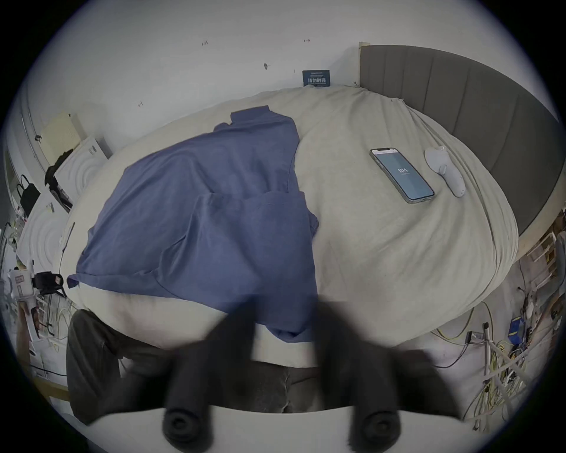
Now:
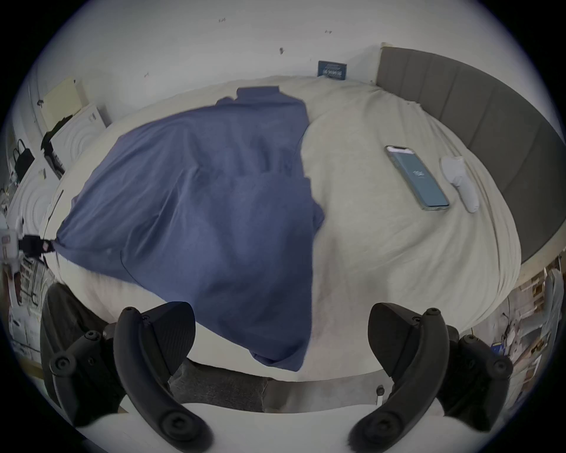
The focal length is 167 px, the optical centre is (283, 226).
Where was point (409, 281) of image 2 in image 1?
[397, 267]
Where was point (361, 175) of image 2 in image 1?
[348, 182]
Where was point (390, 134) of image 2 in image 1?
[374, 137]
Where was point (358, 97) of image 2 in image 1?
[342, 104]
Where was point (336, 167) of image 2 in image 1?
[326, 178]
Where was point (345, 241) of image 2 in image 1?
[338, 241]
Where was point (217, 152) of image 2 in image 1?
[224, 179]
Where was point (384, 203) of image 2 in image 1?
[370, 204]
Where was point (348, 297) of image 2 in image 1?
[345, 285]
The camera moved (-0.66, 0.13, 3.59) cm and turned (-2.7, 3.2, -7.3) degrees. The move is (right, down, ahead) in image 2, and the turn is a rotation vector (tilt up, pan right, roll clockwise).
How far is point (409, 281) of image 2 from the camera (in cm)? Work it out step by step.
Match in image 1: (397, 267)
Lens distortion: too large to triangulate
Depth: about 11.1 cm
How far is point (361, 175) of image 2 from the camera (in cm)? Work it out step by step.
Match in image 1: (348, 182)
Lens distortion: too large to triangulate
Depth: about 17.2 cm
